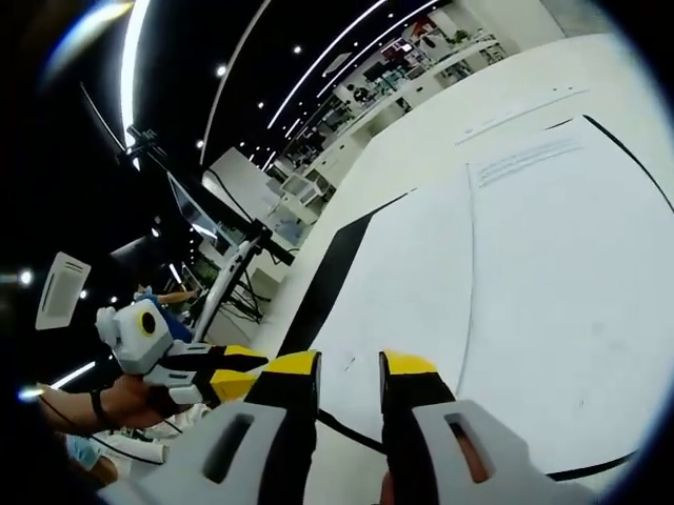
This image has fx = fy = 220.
**Question:** which is nearer, the spot at pixel (245, 228) or the spot at pixel (371, 69)
**Answer:** Between the spot at pixel (245, 228) and the spot at pixel (371, 69), the one that comes first in depth is the spot at pixel (245, 228).

**Question:** Estimate the camera's range to the spot at pixel (496, 160).
**Answer:** The z-distance from the camera to the spot at pixel (496, 160) is 19.0 centimeters.

**Question:** Find the distance between the spot at pixel (429, 237) and the camera.
**Answer:** The camera depth at the spot at pixel (429, 237) is 21.7 centimeters.

**Question:** From the spot at pixel (371, 69), how far is the spot at pixel (496, 160)?
**Answer:** The actual distance between the spot at pixel (371, 69) and the spot at pixel (496, 160) is close to 594.6 centimeters.

